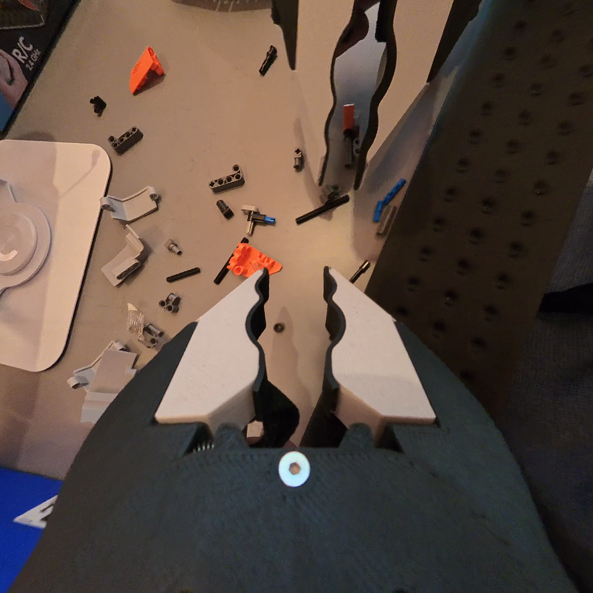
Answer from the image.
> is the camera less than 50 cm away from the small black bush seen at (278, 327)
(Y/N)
Y
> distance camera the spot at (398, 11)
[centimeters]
11
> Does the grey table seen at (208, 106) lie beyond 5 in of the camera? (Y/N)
Y
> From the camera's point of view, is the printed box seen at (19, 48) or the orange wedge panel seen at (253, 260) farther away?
printed box
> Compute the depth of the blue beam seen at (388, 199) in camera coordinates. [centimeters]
19
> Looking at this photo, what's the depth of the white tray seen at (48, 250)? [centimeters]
24
